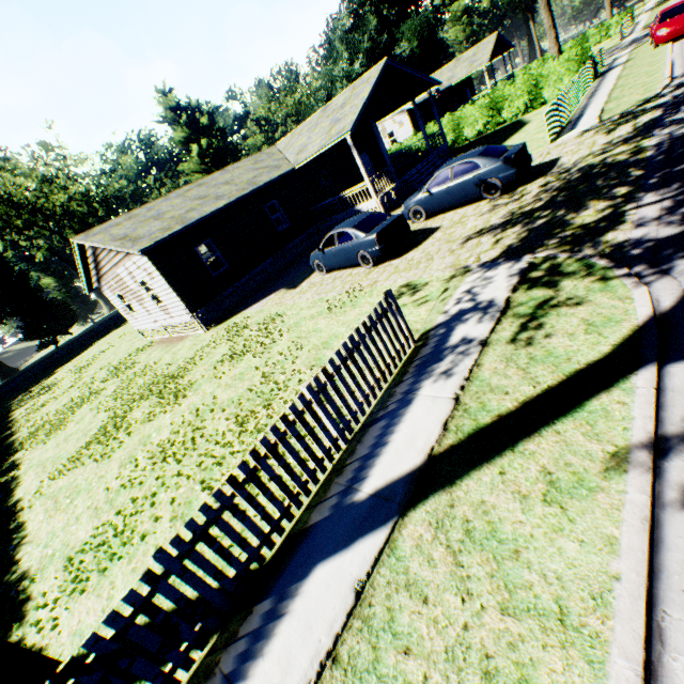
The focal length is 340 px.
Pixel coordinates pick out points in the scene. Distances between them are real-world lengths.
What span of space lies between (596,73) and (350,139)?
62.4 ft

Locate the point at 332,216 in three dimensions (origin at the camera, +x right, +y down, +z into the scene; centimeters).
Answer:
(-55, -765, 2083)

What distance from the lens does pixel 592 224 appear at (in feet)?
23.8

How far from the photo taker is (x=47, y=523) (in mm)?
8281

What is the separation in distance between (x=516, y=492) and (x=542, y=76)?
29.0 meters

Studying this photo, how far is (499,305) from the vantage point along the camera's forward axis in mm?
6383

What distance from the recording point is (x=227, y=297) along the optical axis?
17625 mm

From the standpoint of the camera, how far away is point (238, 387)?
940 centimetres

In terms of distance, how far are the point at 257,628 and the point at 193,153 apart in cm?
6330

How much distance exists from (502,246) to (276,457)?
7.43 m

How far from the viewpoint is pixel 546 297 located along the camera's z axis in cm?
588

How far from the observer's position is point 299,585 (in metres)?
3.82

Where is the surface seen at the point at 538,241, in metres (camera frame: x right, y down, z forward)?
(4.48, -2.30, 7.80)

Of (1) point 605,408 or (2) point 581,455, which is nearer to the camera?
(2) point 581,455

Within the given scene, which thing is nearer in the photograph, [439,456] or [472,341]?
[439,456]

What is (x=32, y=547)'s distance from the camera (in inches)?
301

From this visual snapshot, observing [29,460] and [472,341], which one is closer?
[472,341]

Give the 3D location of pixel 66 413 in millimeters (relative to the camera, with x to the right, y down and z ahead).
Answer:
(-13629, 3520, 16938)

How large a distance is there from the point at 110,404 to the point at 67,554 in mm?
9012

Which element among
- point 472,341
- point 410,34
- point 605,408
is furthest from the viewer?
point 410,34

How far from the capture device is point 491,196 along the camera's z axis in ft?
39.6

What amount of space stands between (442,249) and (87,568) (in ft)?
36.6

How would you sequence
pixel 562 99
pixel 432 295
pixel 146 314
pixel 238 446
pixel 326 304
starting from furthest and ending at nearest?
pixel 146 314 → pixel 562 99 → pixel 326 304 → pixel 432 295 → pixel 238 446
